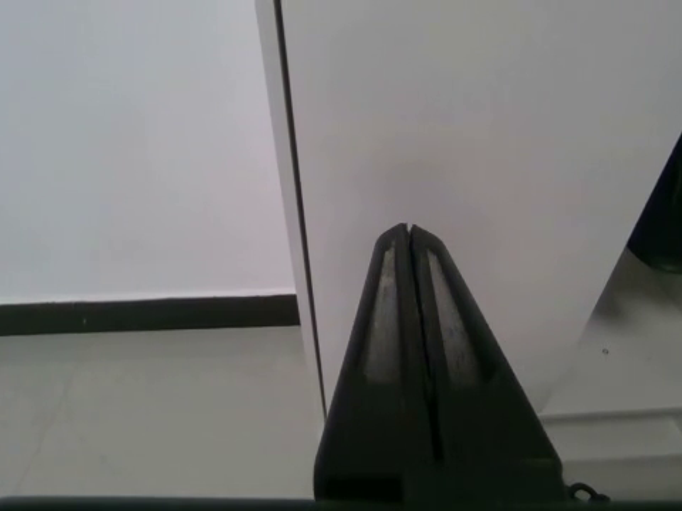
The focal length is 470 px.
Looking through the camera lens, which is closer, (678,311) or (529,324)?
(529,324)

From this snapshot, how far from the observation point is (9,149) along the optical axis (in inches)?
24.64

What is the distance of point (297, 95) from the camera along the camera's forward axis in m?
0.262

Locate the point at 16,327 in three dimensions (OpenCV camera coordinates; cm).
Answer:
(-55.6, 12.4, 82.9)

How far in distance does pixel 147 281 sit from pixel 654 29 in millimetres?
742

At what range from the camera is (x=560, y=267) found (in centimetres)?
36.7

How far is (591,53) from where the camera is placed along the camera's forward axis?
254 mm

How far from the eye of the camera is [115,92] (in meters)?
0.575

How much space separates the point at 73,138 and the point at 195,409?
42.2cm

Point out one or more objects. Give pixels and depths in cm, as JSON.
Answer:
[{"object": "closed door", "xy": [486, 128], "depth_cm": 28.3}]

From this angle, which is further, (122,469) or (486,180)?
(122,469)

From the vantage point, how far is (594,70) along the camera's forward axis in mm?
261

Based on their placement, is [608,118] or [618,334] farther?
[618,334]

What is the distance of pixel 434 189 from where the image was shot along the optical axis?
31.0 centimetres

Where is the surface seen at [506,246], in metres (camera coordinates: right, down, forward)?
(0.127, -0.007, 0.348)

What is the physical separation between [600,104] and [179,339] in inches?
29.11

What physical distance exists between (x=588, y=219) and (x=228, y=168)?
46.4cm

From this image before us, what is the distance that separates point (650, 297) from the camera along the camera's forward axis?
669mm
